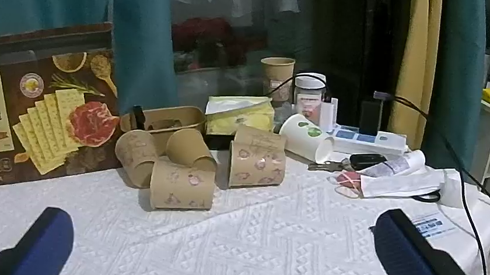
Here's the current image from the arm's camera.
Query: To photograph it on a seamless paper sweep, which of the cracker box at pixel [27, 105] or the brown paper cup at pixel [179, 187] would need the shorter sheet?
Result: The brown paper cup
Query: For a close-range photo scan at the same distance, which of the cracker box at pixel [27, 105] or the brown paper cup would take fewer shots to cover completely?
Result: The brown paper cup
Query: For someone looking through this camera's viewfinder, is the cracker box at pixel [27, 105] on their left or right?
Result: Left
